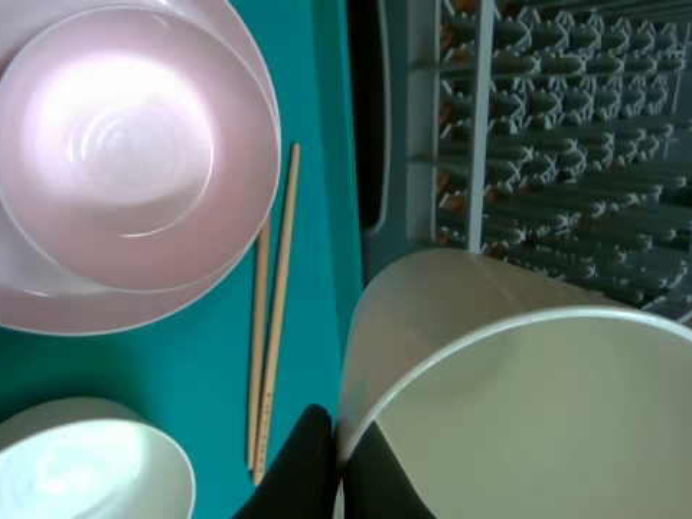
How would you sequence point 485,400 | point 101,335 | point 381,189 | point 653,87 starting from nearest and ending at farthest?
point 485,400 < point 101,335 < point 381,189 < point 653,87

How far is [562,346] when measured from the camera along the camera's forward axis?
134 mm

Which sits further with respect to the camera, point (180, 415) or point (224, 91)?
point (180, 415)

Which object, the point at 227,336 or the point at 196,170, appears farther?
the point at 227,336

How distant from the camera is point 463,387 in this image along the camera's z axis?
150 mm

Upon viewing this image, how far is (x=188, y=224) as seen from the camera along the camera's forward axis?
0.853 feet

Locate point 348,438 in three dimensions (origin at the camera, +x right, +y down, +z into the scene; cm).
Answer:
(0.0, 2.9, 7.5)

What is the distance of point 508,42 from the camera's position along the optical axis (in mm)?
360

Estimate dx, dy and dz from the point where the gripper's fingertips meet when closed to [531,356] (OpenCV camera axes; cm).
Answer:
(5.8, -0.5, 4.6)

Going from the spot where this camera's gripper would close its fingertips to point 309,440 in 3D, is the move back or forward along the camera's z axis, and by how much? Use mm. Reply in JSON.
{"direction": "back", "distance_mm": 20}

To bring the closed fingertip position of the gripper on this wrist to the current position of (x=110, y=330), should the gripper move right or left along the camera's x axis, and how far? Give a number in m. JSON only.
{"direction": "left", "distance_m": 0.115}

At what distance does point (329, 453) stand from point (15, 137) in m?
0.211

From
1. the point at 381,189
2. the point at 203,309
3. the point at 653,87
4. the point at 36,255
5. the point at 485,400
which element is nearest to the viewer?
the point at 485,400

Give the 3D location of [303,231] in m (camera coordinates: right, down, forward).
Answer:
(-0.029, -0.019, 0.312)

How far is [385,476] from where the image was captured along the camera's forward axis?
6.5cm

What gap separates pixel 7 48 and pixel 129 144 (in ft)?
0.200

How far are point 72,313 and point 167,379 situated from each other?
76 millimetres

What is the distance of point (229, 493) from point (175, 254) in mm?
184

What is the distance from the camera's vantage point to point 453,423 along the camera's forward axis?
0.486 ft

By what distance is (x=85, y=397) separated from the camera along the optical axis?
25.0 cm

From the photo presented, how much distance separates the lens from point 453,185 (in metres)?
0.278

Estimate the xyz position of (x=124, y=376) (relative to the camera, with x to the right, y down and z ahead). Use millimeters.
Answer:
(-126, 67, 264)

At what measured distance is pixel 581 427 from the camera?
0.444 ft

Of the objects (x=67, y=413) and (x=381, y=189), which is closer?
(x=67, y=413)

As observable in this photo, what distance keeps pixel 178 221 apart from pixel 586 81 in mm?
401

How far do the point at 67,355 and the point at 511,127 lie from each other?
1.191ft

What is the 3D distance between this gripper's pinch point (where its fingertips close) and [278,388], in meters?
0.248
